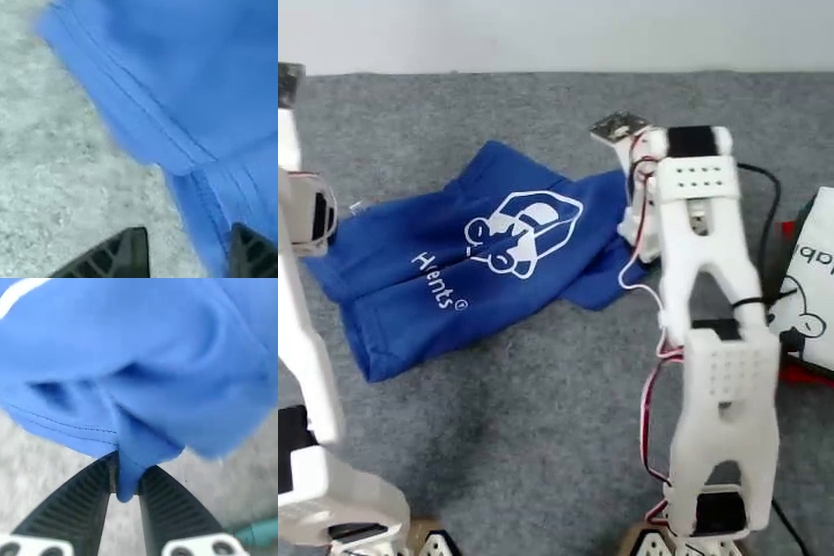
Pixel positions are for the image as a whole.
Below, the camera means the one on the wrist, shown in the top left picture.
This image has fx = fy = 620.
The picture puts the spot at (190, 64) at a depth of 214 mm.
The range from the camera to the spot at (122, 124) is 224 mm.
The direct distance between the spot at (190, 64) and the spot at (236, 155) works out to 36 mm.
The range from the camera to the spot at (204, 76) is 214 mm.
From the lens, the spot at (245, 170) is about 218 mm away.
Looking through the camera, the spot at (28, 212) is about 245 mm away.
Along the camera's viewing axis, the spot at (58, 28) is 221 mm out.
